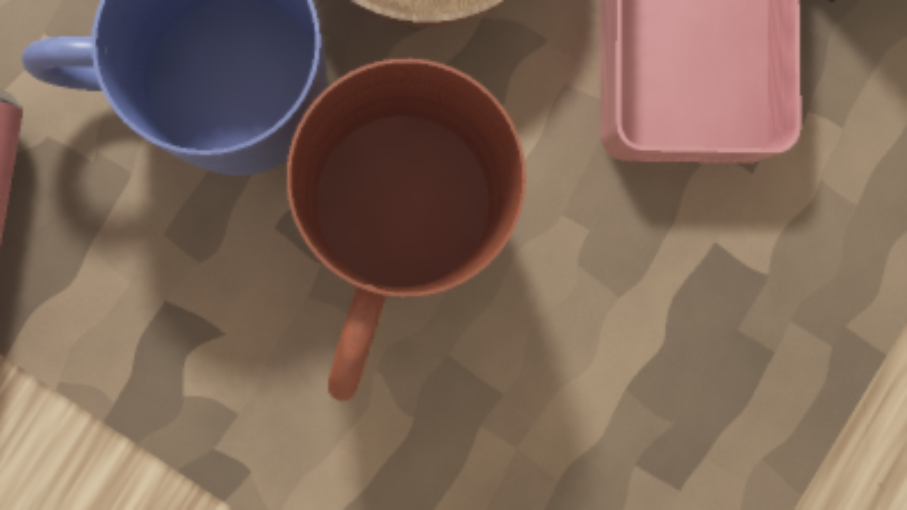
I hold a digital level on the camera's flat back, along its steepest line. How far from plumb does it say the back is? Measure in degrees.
86°
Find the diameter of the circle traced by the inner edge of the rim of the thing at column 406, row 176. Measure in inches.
3 inches
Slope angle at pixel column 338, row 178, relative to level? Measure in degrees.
0°
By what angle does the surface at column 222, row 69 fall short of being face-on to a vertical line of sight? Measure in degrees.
0°
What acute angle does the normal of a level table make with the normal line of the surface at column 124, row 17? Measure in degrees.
89°
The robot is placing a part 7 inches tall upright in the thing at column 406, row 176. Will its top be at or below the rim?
No
